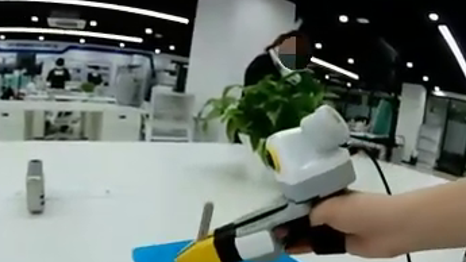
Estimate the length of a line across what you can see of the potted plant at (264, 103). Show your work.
Actual span ≈ 27.5 cm
Edge pixels: (231, 140), (294, 72)
Span in the image = √((294 - 231)² + (140 - 72)²) = 93 px
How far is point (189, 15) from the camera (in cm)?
481.1
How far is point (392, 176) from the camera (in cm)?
113.0
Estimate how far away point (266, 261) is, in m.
0.24
